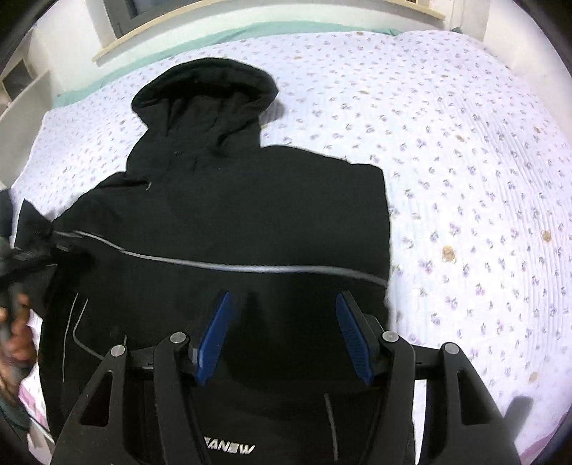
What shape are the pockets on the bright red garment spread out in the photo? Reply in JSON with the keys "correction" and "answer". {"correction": "The garment is black, not red.", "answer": "unclear"}
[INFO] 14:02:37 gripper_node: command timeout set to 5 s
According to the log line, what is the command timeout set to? The command timeout is set to 5 s.
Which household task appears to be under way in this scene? Laying out or folding clothing
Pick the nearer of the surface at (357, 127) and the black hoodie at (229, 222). Pretty sure it's the black hoodie at (229, 222).
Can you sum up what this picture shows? A dark piece of clothing lies spread out on a pale, speckled, patterned cover, with the dark fingers of a gripper reaching in from the bottom edge.
